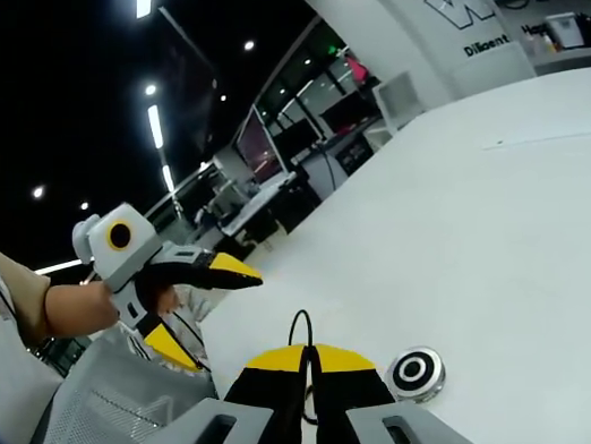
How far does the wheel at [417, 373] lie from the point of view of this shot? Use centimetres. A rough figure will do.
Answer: It's 12 cm away.
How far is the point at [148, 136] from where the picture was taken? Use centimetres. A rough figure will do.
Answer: Approximately 289 cm.
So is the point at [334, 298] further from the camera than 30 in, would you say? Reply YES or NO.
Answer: NO
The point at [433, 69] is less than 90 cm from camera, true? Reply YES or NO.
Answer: NO
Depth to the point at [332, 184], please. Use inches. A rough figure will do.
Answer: Looks like 82 in.
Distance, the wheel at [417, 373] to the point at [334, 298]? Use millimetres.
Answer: Looks like 171 mm.
